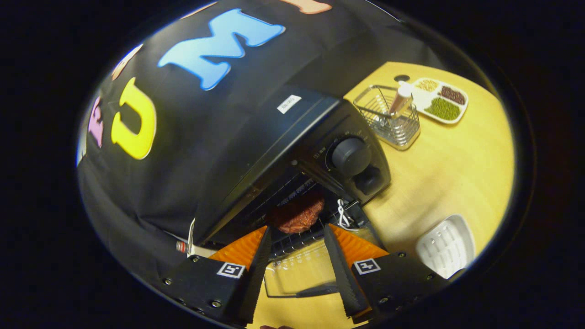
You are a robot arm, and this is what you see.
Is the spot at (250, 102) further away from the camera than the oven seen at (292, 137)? yes
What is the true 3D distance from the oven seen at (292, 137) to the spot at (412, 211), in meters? Around 0.207 m.
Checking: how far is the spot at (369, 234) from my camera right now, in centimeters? 16.8 cm from the camera.
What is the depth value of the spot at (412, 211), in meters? It's 0.154 m away.
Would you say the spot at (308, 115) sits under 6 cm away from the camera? no
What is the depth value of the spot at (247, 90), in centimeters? Estimated at 33.0 cm.
